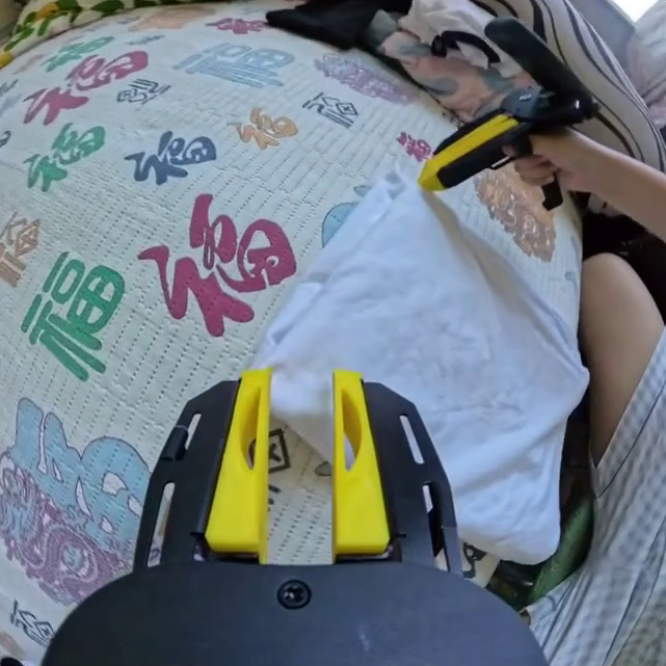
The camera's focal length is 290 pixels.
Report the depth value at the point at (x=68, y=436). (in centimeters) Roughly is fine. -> Roughly 16 centimeters from the viewpoint.
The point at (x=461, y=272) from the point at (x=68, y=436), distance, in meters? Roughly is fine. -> It comes to 0.39 meters.
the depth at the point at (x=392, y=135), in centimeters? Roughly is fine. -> 33 centimeters.
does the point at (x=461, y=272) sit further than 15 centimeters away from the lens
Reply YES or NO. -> YES
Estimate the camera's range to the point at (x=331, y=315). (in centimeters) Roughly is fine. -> I'd say 23 centimeters.
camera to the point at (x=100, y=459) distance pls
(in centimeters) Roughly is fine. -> The point at (x=100, y=459) sits about 17 centimeters away.
